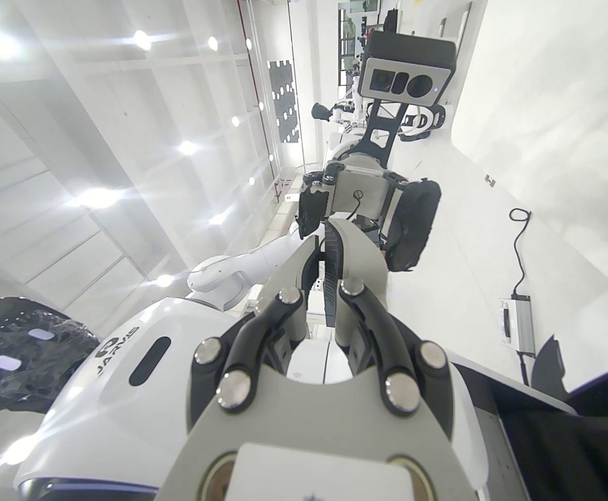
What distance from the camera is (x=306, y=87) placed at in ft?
19.410

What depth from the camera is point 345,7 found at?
451.4 cm

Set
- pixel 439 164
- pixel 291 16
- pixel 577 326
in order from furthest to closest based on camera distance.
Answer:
pixel 291 16, pixel 439 164, pixel 577 326

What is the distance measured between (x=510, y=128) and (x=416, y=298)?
2934mm

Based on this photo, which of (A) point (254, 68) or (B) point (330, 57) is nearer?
(B) point (330, 57)

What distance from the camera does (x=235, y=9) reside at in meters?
5.217

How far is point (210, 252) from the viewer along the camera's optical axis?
6047mm

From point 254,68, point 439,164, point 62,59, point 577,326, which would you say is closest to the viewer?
point 577,326

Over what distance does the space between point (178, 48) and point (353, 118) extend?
4.389m

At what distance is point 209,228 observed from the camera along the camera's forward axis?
5873 millimetres

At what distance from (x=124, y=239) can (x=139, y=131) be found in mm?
2049

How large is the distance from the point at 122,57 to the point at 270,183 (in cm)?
453.3

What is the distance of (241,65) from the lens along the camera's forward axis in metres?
5.751

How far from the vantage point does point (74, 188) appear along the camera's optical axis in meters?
3.689

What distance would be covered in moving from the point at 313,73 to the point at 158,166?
457.6 cm

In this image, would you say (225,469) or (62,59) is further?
(62,59)

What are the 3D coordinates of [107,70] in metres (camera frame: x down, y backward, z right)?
(-2.942, -3.607, -3.161)

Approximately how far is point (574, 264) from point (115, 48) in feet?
19.875

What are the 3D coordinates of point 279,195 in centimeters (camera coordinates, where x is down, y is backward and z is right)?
(-199.9, -788.9, -82.1)

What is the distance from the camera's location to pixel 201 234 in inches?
224.77

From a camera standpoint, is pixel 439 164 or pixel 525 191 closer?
pixel 525 191

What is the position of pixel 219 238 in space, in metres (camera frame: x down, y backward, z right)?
(-0.363, -6.132, -2.245)

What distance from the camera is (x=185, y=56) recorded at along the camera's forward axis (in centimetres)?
449.2
